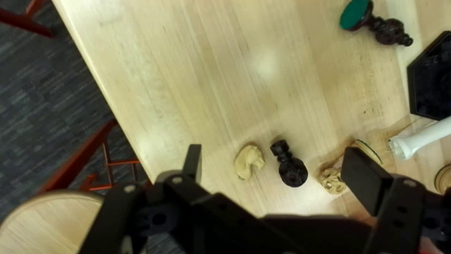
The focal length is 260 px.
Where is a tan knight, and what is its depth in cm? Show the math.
Location: (249, 161)
Edges: (235, 172), (260, 151)
Apparent size = √((260 − 235)² + (172 − 151)²) = 33 px
Real size ≈ 3.3 cm
Depth = focal length × real size / apparent size = 260 × 3.3 / 33 = 26.0 cm
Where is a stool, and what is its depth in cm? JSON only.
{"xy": [53, 226], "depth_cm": 59.7}
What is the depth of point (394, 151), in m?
0.261
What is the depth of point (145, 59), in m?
0.223
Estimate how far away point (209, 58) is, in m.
0.228
